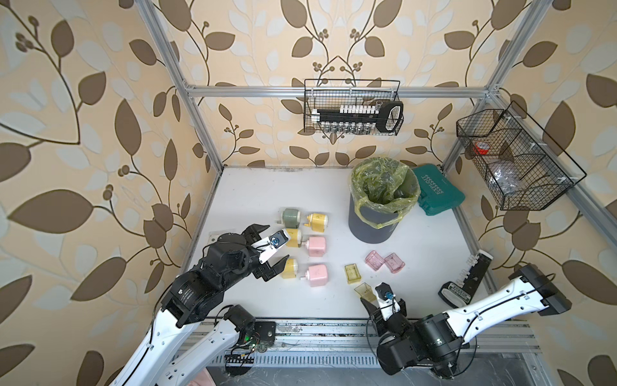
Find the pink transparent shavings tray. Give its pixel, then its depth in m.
(373, 258), 0.914 m
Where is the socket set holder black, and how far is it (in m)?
(385, 117), 0.848 m
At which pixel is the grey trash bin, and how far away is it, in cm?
(368, 233), 98.1 cm
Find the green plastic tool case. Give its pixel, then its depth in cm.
(439, 193), 105.6 cm
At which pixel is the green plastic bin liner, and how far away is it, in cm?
(382, 189), 90.5 cm
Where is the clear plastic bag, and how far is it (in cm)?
(505, 175), 73.7 cm
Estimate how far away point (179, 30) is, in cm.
79.3
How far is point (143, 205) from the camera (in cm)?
74.2
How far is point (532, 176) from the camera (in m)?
0.721
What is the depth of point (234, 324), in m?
0.642
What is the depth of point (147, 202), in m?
0.756
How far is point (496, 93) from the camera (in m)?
0.897
